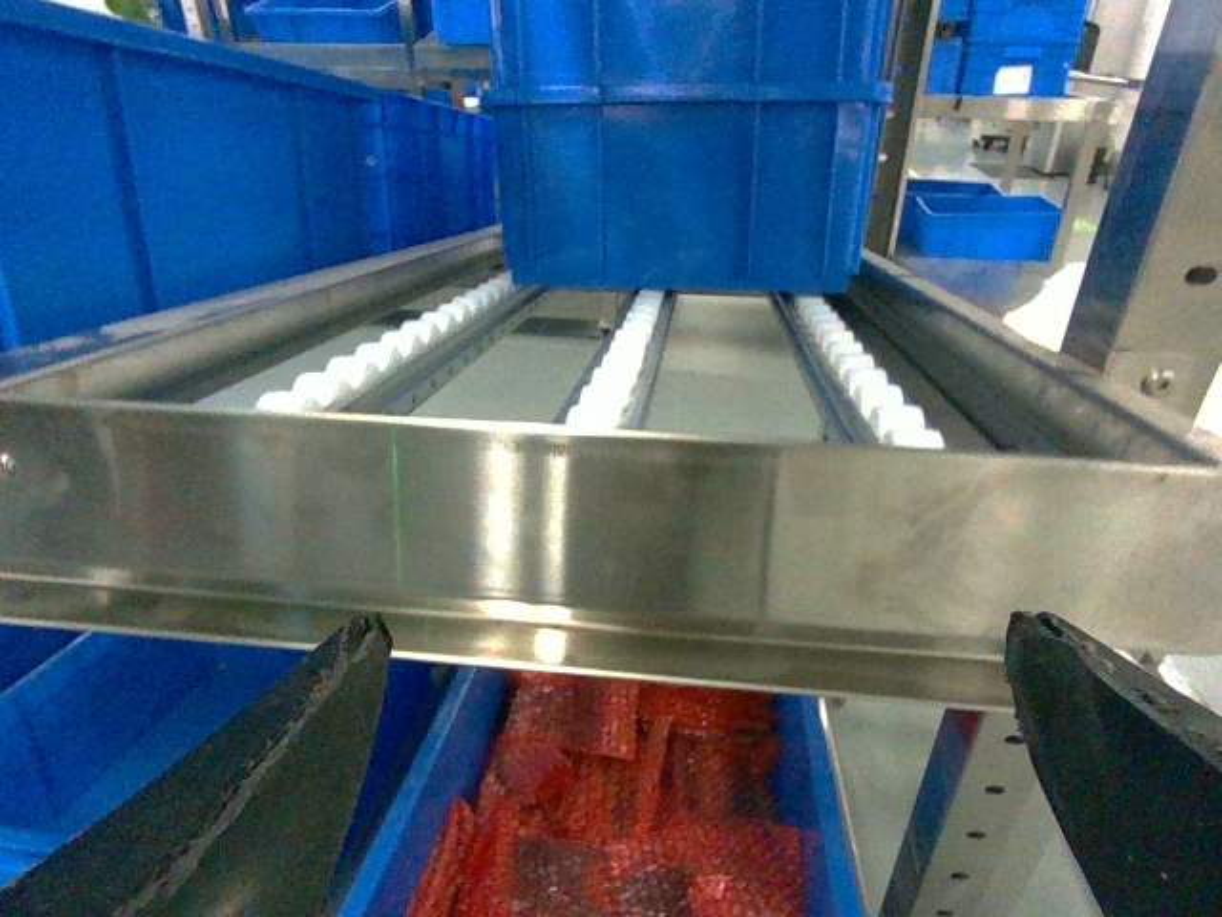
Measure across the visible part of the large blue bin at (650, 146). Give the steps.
True span ≈ 32.3 cm
Endpoints: (499, 146), (875, 146)
Span in the image = 875 − 499 = 376 px
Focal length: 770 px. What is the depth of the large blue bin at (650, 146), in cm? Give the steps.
Distance = focal length × true span ÷ span in the image = 770 × 32.3 ÷ 376 = 66.1 cm
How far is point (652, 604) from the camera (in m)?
0.277
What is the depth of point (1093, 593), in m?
0.253
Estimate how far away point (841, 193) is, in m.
0.656
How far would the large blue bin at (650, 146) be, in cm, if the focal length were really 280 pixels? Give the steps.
Distance = focal length × true span ÷ span in the image = 280 × 32.3 ÷ 376 = 24.1 cm
